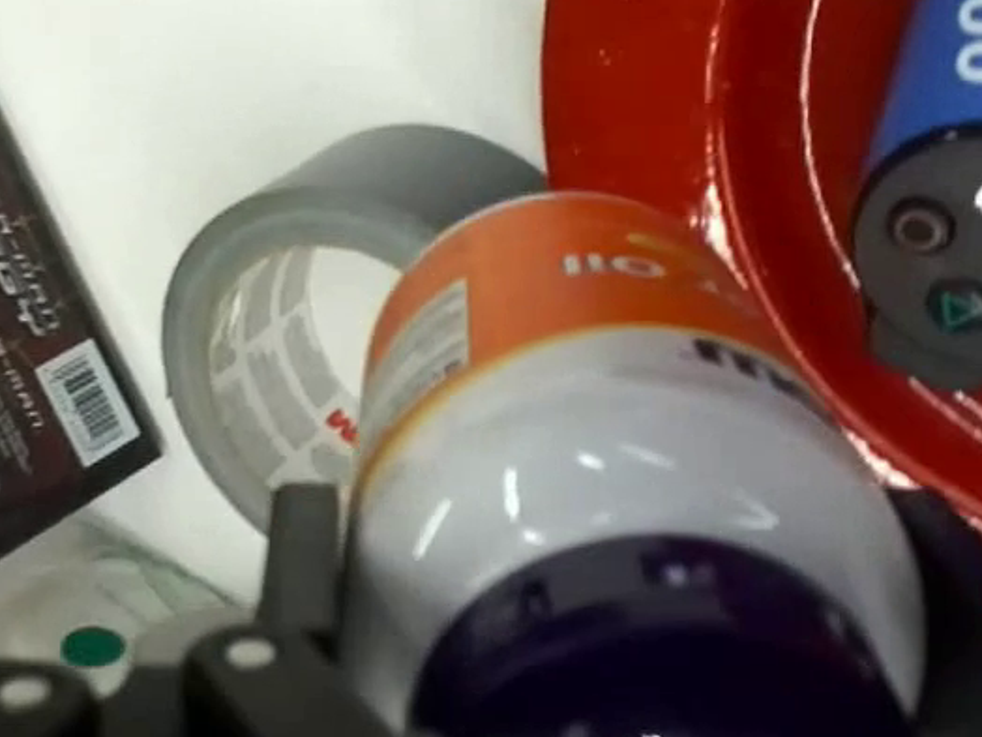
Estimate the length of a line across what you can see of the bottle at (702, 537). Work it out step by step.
True size ≈ 5.7 cm
Endpoints: (348, 552), (900, 529)
Apparent size = √((900 − 348)² + (552 − 529)²) = 552 px
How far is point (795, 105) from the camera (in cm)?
28.0
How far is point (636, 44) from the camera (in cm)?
27.1
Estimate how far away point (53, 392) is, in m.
0.394
